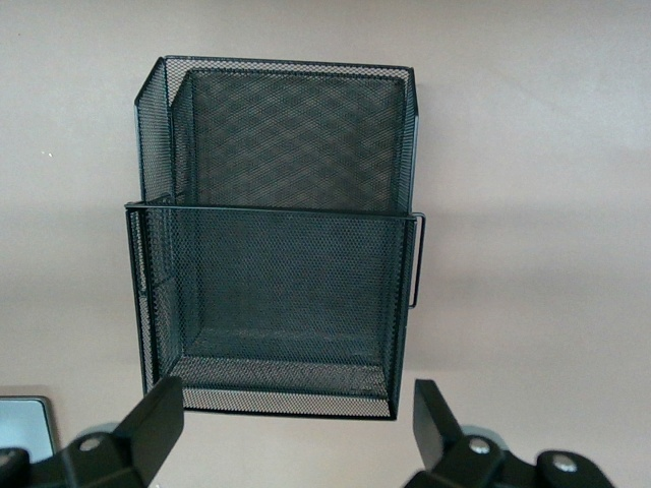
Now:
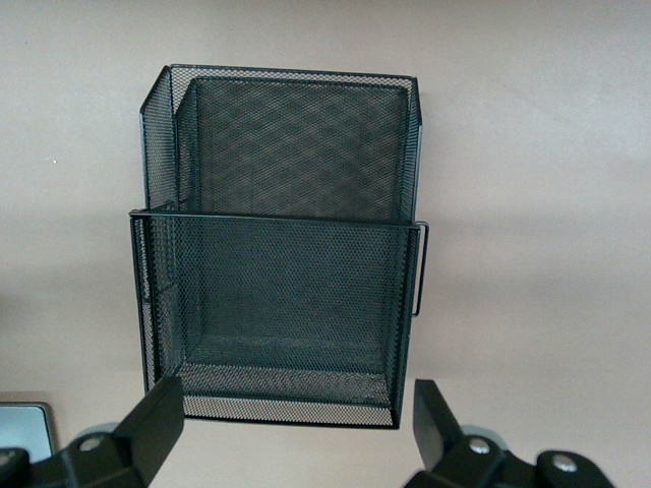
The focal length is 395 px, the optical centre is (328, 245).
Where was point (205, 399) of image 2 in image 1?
[203, 391]
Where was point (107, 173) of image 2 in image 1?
[103, 166]
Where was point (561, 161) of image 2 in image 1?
[559, 152]
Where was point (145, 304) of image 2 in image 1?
[142, 297]
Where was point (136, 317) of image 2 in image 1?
[133, 310]
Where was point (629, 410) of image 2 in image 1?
[625, 401]
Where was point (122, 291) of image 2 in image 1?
[120, 284]
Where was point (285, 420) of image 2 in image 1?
[282, 412]
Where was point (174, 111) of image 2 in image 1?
[169, 103]
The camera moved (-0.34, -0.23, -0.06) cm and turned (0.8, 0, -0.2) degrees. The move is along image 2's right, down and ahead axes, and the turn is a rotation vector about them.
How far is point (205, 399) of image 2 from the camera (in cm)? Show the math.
Same point in image 1: (203, 391)
Lens distortion: small
Corrected for the turn = (203, 391) rotated by (-0.8, 0, 0.2) degrees = (202, 397)
Parallax in x = 202 - 205 = -3 px, too small to triangulate
Depth ≈ 39.7 cm
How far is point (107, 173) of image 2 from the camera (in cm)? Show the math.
Same point in image 1: (103, 166)
Lens distortion: small
Corrected for the turn = (103, 166) rotated by (-0.8, 0, 0.2) degrees = (104, 171)
Parallax in x = 104 - 107 = -3 px, too small to triangulate
Depth ≈ 47.7 cm
